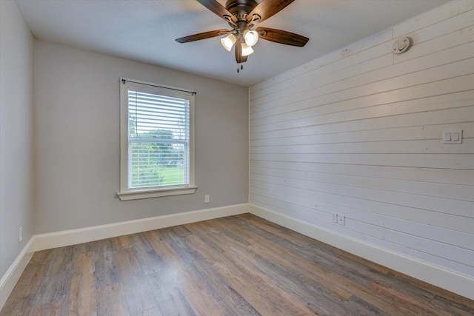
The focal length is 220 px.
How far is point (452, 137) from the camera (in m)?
1.79
